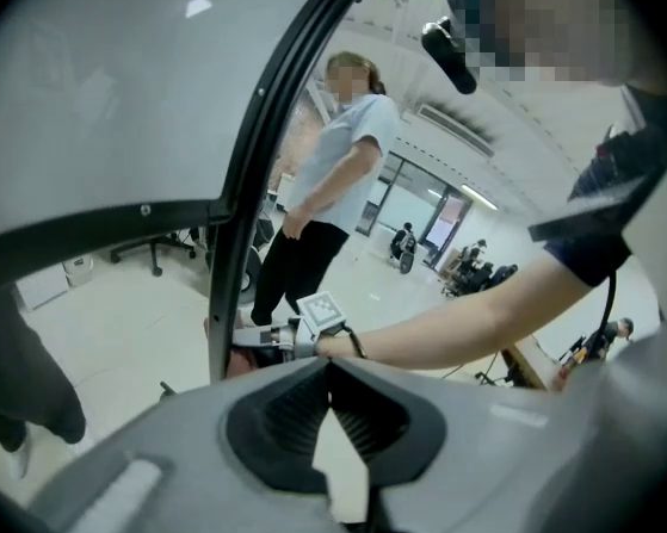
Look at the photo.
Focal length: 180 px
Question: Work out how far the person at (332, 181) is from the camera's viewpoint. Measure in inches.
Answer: Approximately 24.7 in.

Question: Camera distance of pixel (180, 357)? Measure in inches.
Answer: Pixel (180, 357) sits about 24.3 in away.

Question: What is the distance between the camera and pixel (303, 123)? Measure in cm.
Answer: About 317.3 cm from the camera.

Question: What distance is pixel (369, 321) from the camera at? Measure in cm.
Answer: Its depth is about 173.7 cm.

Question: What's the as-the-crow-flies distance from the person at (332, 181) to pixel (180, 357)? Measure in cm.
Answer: About 99.3 cm.

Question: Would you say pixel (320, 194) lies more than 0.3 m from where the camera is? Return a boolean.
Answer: True

